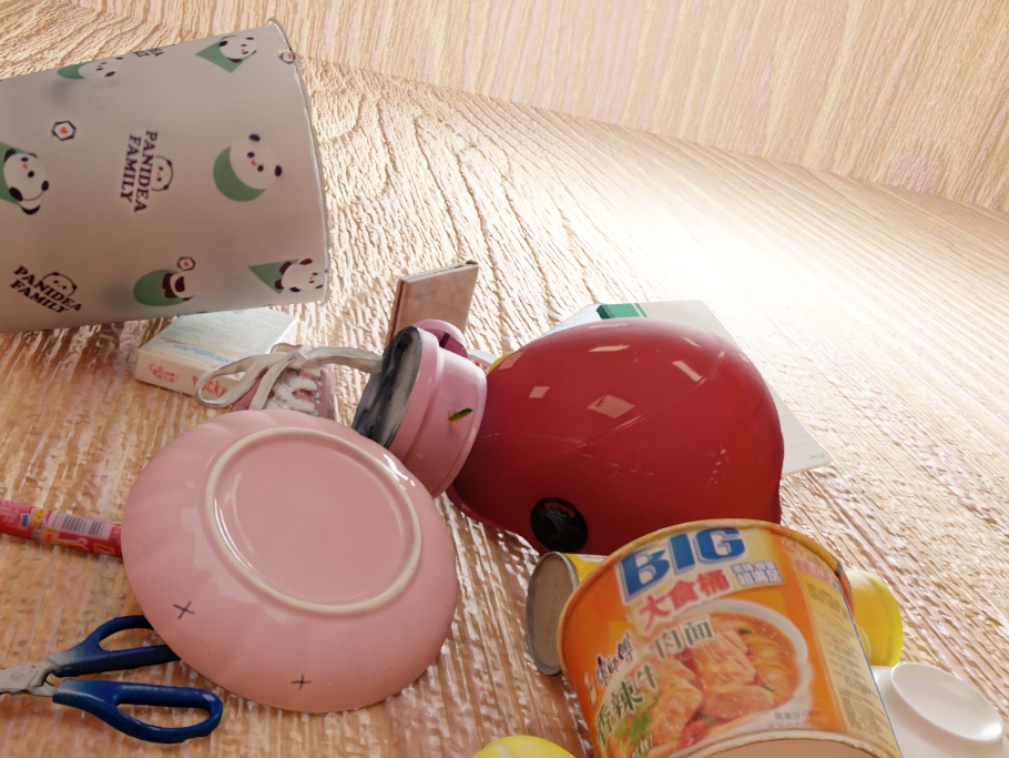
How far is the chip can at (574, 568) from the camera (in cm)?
59.7
